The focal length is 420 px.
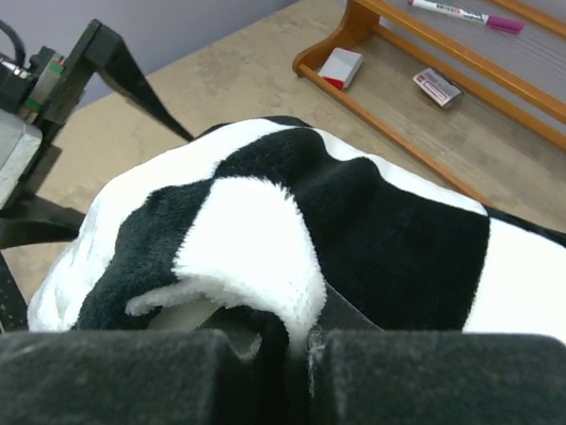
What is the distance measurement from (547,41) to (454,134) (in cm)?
16.4

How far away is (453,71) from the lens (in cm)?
65.4

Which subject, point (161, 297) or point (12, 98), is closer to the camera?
point (161, 297)

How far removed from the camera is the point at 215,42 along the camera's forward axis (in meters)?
0.80

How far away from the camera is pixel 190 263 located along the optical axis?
0.08 meters

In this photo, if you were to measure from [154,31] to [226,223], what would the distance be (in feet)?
2.36

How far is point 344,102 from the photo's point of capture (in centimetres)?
63.2

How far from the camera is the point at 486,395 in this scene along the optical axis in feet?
0.10

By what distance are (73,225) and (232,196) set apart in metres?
0.23

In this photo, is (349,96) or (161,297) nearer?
(161,297)

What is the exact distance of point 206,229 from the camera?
89 mm

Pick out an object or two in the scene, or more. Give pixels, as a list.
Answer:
- pillowcase (390, 240)

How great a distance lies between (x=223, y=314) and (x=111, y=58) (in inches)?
7.99

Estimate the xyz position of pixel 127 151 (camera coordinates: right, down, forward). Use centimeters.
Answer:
(-23.1, -9.0, 62.4)

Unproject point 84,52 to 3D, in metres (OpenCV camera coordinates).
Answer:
(-0.108, -0.087, 0.229)

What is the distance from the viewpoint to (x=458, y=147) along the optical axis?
1.956 feet

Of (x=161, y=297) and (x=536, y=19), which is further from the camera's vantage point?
(x=536, y=19)

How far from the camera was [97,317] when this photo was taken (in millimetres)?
88
